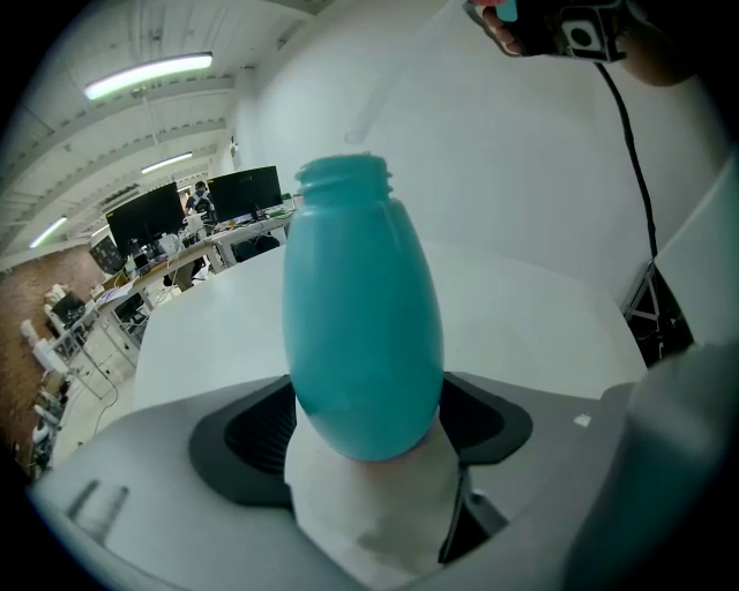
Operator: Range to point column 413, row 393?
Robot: 6 cm
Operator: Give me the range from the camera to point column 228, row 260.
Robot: 110 cm
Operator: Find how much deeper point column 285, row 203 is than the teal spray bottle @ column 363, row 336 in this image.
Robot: 137 cm
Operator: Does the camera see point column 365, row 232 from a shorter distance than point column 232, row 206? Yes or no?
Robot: yes
